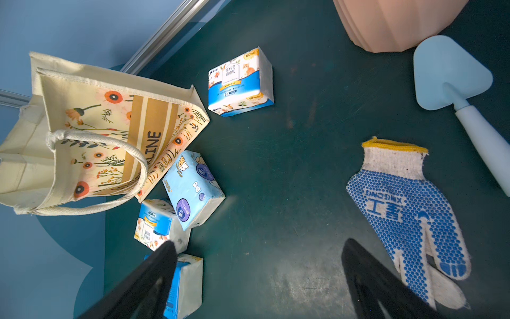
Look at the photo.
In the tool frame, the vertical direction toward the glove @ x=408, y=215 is down.
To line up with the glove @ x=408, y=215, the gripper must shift right.
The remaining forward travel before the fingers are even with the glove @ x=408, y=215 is 11.7 centimetres.
